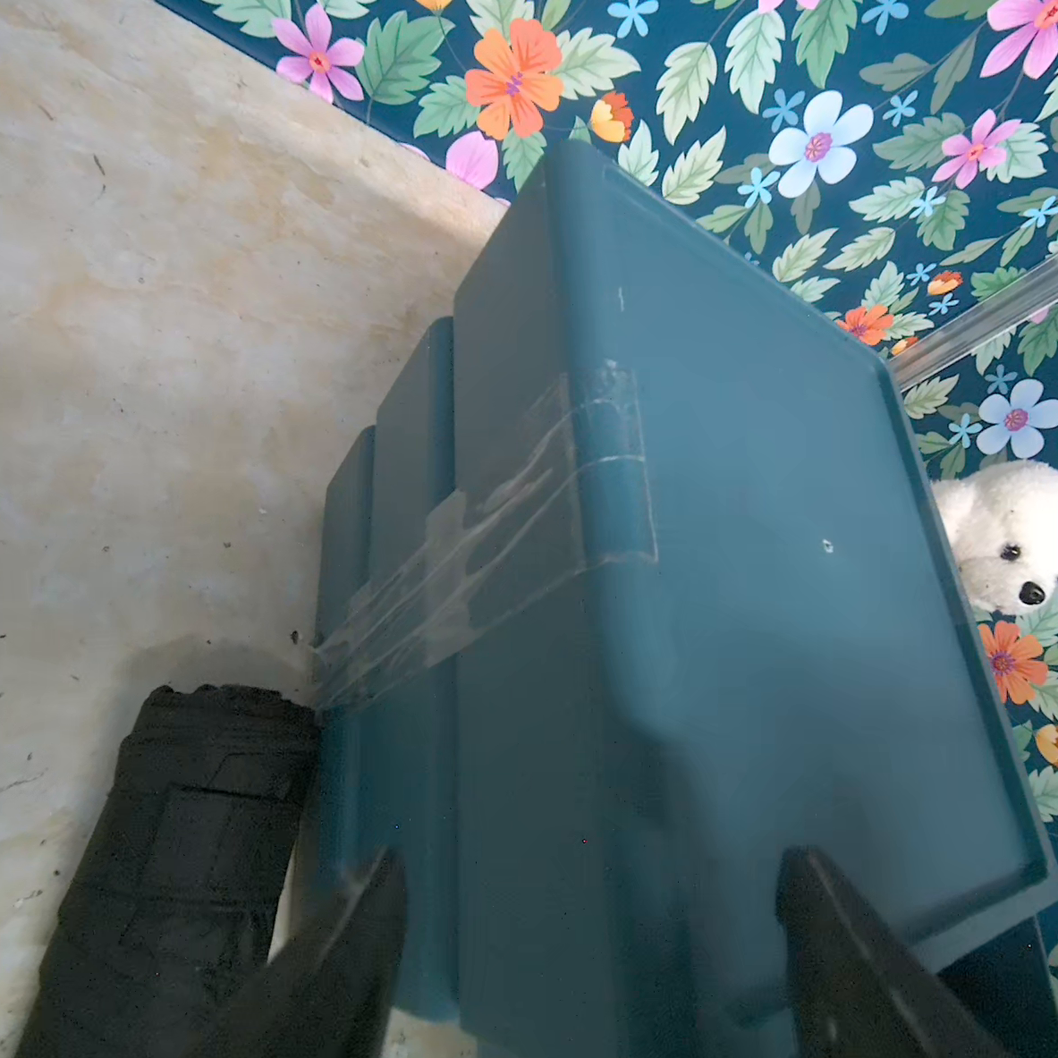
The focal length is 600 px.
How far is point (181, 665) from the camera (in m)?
0.258
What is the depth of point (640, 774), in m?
0.102
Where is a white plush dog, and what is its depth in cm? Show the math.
Position in the image: (1017, 508)
Edges: (998, 464), (1041, 603)
Size in the image = sqrt((1041 - 998)^2 + (603 - 464)^2) = 145 px
True size: about 11.8 cm
Depth = focal length * true size / size in the image = 600 * 11.8 / 145 = 48.8 cm
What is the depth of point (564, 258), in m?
0.155
